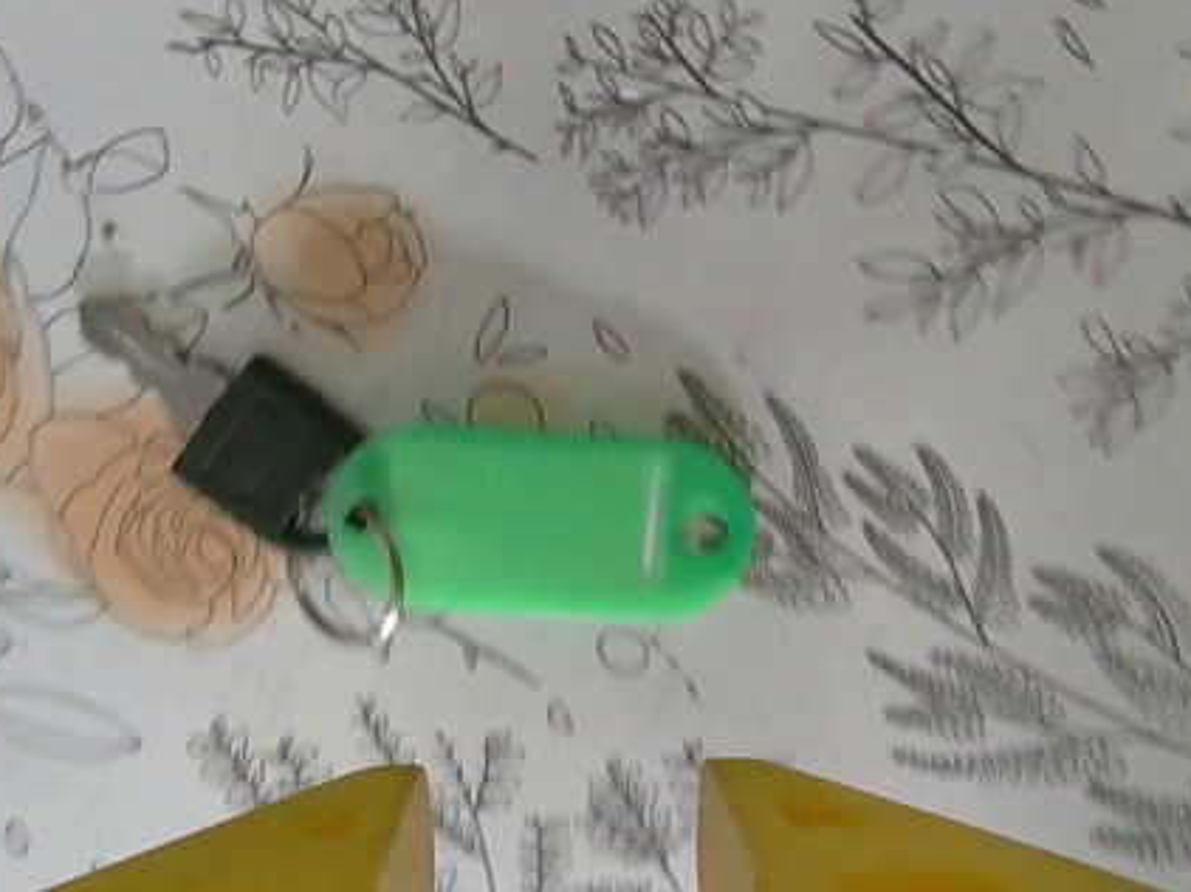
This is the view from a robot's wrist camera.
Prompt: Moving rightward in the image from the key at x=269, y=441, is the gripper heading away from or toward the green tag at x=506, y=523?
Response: Toward

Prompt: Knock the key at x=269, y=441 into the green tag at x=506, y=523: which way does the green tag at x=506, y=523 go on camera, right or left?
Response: Right

